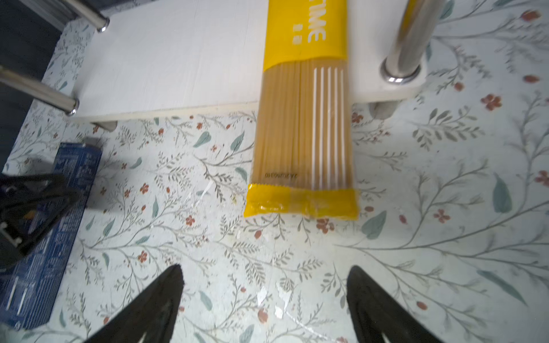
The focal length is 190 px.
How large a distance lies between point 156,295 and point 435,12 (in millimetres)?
204

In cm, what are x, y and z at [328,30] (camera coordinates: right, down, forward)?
(5.8, -11.8, 17.7)

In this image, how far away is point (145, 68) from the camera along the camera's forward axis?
0.284m

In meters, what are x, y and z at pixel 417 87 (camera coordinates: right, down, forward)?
(0.131, -0.065, 0.165)

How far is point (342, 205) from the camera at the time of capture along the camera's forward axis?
14.1 centimetres

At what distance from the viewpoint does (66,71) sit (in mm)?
490

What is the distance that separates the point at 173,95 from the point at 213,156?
0.091m

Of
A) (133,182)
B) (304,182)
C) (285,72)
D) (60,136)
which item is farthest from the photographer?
(60,136)

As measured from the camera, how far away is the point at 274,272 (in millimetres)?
220

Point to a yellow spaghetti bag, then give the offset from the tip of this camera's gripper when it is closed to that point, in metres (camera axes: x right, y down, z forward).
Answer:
[303,133], offset (0.031, -0.078, 0.066)

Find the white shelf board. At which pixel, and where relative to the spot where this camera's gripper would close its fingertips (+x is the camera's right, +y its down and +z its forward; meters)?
(178, 59), offset (-0.122, -0.191, 0.171)

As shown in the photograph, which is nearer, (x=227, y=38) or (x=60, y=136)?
(x=227, y=38)

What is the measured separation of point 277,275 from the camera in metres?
0.218

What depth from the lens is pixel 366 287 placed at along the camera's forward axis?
0.258ft

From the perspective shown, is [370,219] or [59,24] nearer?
[370,219]

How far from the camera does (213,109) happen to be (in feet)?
0.749

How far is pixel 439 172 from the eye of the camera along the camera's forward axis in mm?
198

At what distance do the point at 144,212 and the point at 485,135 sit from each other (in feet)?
1.419

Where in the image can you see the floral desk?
(445, 237)

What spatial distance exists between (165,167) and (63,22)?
65.6 centimetres
